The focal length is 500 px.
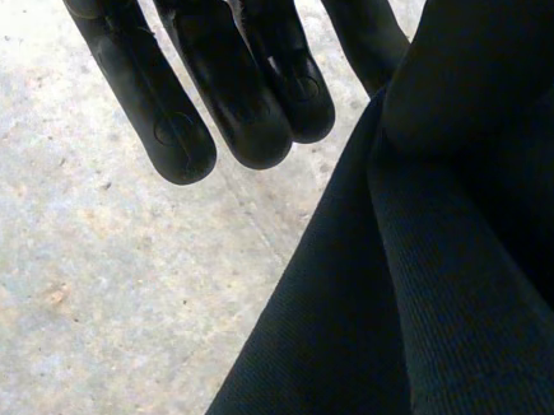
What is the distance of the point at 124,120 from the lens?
2.125ft

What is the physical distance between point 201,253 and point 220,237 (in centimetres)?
3.1

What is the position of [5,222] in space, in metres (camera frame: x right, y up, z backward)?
(-0.316, -0.016, -0.610)

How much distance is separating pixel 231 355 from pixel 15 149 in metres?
0.361

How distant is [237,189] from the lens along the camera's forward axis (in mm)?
661

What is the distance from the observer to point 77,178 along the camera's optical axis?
0.629 meters

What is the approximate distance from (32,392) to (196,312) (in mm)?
195

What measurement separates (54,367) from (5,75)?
1.163 feet

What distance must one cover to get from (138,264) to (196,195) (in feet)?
0.359

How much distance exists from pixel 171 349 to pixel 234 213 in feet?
0.594

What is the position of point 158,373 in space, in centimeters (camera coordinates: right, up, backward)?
(-13.9, -19.6, -61.8)

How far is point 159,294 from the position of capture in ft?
2.063

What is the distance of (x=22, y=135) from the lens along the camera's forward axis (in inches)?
24.59

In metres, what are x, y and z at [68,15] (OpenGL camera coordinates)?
(-0.270, 0.249, -0.652)

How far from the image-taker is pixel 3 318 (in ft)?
1.961

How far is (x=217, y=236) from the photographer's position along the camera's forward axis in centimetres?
64.9

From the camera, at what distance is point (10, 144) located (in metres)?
0.621

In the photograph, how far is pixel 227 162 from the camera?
2.180 ft
